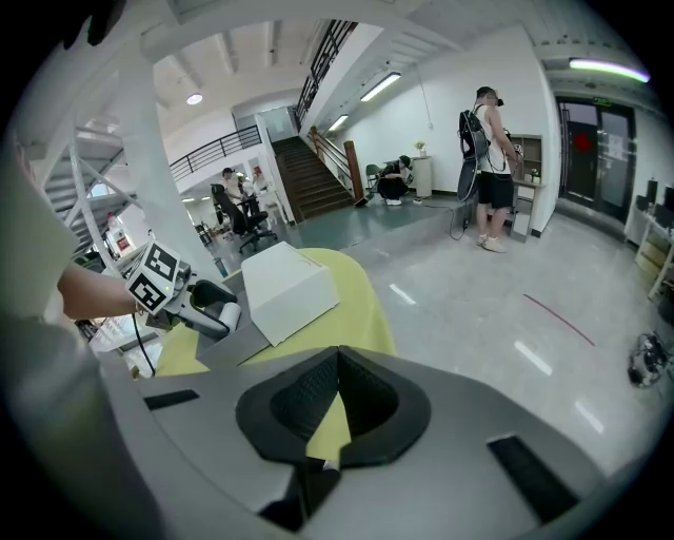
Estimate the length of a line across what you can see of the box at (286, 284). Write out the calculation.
Real span ≈ 13.1 cm
Opposite edges: (249, 310), (318, 263)
Span in pixels = √((318 - 249)² + (310 - 263)²) = 83 px
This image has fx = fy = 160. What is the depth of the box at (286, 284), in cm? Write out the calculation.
Depth = focal length · real span / span in pixels = 160 · 13.1 / 83 = 25.3 cm
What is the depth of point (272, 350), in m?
0.23
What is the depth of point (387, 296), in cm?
127.4
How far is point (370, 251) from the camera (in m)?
1.64
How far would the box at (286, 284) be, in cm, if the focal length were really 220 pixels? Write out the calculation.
Depth = focal length · real span / span in pixels = 220 · 13.1 / 83 = 34.7 cm
